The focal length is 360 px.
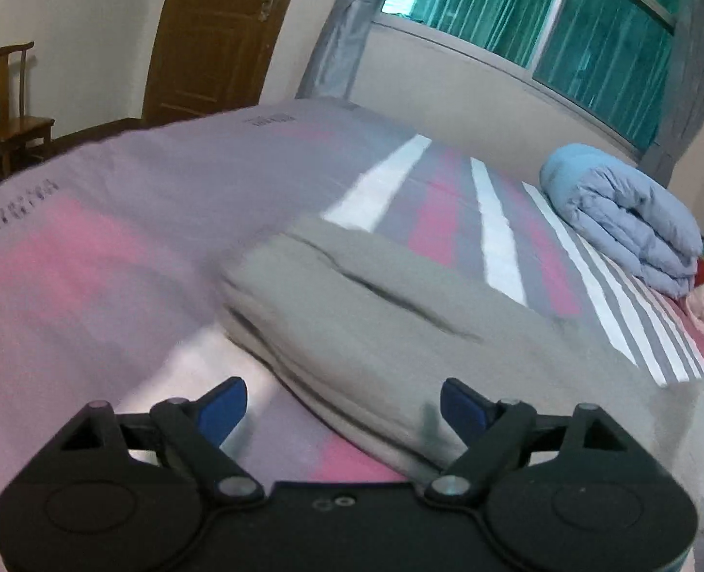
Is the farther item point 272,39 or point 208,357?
point 272,39

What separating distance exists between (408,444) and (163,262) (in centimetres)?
20.2

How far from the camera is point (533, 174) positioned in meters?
1.501

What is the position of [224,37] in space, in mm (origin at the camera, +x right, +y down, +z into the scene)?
(-631, -1251, 1418)

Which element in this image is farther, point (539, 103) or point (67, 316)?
point (539, 103)

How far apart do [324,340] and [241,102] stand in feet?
5.782

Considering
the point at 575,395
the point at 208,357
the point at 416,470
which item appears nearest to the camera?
the point at 416,470

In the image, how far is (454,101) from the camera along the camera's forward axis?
1.434m

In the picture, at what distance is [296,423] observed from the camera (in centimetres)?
17.8

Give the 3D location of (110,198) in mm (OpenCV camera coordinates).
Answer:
(-219, -81, 270)

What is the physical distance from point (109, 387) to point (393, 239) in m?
0.306

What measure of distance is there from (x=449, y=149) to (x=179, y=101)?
1465mm

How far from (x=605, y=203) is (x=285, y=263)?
89.4cm

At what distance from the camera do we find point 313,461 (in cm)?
16.3

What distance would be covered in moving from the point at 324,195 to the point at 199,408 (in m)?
0.352

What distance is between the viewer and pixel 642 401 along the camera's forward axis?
0.885 ft

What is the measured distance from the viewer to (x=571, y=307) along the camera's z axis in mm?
408

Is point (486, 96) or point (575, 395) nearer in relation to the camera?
point (575, 395)

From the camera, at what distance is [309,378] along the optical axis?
7.20 inches

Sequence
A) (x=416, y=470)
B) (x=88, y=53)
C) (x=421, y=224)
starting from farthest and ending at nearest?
(x=88, y=53)
(x=421, y=224)
(x=416, y=470)

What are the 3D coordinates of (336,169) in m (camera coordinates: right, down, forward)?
(-0.022, -0.170, 0.512)

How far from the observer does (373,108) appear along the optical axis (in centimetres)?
152.4

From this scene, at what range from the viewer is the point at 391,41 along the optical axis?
53.17 inches
